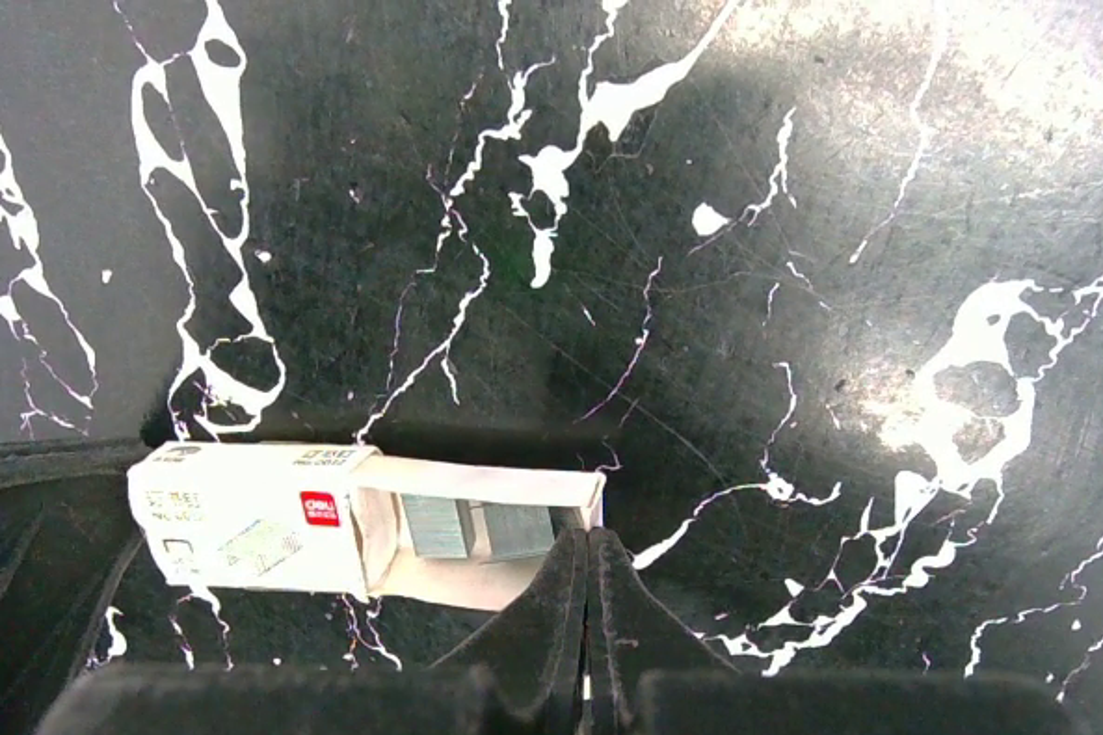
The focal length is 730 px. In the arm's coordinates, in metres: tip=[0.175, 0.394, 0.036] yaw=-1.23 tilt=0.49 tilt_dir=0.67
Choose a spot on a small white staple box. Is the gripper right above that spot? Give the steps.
Small white staple box: pixel (242, 516)
Where the gripper would land: (603, 510)
Error right in the picture ≈ -0.074 m
Error up in the picture ≈ 0.003 m
Picture right, in the arm's axes = (cos(yaw), sin(yaw)) = (cos(-1.23), sin(-1.23)) = (0.334, -0.942)
Picture up, in the arm's axes = (-sin(yaw), cos(yaw)) = (0.942, 0.334)
Move = error right · picture right + error up · picture up = -0.074 · (0.334, -0.942) + 0.003 · (0.942, 0.334) = (-0.022, 0.071) m
Target = tip + move = (0.175, 0.394) + (-0.022, 0.071) = (0.153, 0.465) m
Length of the move = √((-0.022)² + 0.071²) = 0.074 m
Lined up (within 0.02 m)? 0.074 ≥ 0.02, so no
